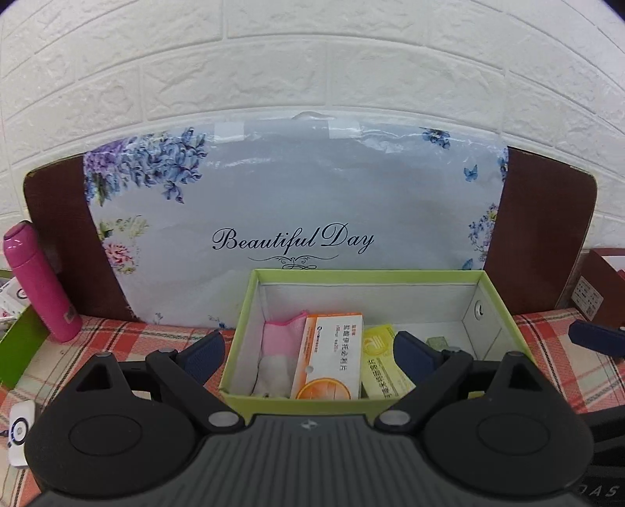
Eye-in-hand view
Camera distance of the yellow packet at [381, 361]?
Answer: 296 mm
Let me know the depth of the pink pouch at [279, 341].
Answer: 339 mm
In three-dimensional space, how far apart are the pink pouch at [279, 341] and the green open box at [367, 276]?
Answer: 129 mm
